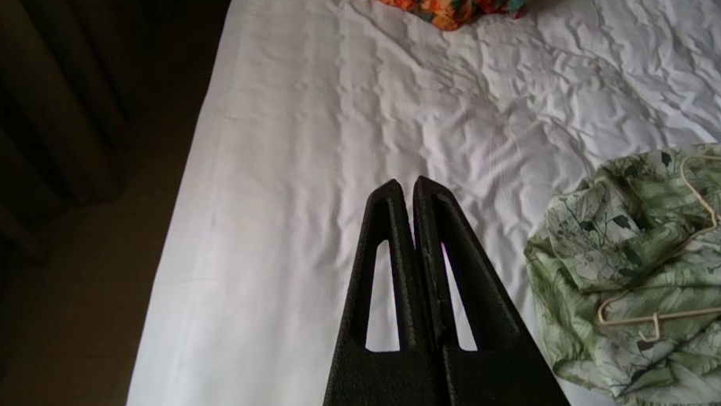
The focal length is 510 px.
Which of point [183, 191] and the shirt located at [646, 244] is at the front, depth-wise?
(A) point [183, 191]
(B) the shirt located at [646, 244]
(B) the shirt located at [646, 244]
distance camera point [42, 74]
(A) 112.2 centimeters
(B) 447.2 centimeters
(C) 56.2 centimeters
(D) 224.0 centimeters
(A) 112.2 centimeters
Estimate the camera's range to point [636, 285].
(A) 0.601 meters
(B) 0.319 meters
(A) 0.601 meters
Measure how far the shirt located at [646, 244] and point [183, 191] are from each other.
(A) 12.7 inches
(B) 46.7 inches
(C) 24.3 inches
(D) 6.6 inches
(C) 24.3 inches
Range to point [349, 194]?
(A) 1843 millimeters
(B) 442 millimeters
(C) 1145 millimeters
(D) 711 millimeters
(D) 711 millimeters
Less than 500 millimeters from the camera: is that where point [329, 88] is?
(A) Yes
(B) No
(B) No
